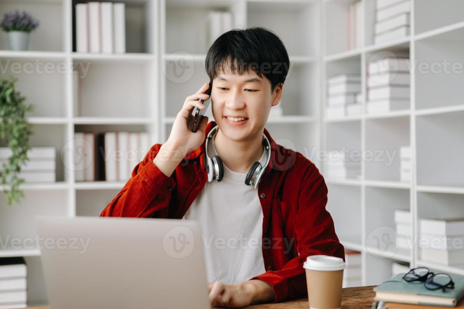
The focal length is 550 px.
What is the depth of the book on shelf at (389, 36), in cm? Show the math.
Endpoints: (374, 40), (409, 30)
Actual span ≈ 20.6 cm
Apparent span = √((409 − 374)² + (40 − 30)²) = 36 px
Distance = focal length × actual span / apparent span = 550 × 20.6 / 36 = 314.7 cm
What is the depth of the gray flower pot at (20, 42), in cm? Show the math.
Endpoints: (8, 39), (29, 39)
Actual span ≈ 12.6 cm
Apparent span = 29 − 8 = 21 px
Distance = focal length × actual span / apparent span = 550 × 12.6 / 21 = 330.0 cm
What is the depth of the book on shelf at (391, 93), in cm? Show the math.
Endpoints: (367, 93), (409, 91)
Actual span ≈ 23.6 cm
Apparent span = √((409 − 367)² + (93 − 91)²) = 42 px
Distance = focal length × actual span / apparent span = 550 × 23.6 / 42 = 309.0 cm
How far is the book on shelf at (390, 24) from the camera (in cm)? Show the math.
Endpoints: (374, 28), (409, 18)
Actual span ≈ 20.4 cm
Apparent span = √((409 − 374)² + (28 − 18)²) = 36 px
Distance = focal length × actual span / apparent span = 550 × 20.4 / 36 = 311.7 cm
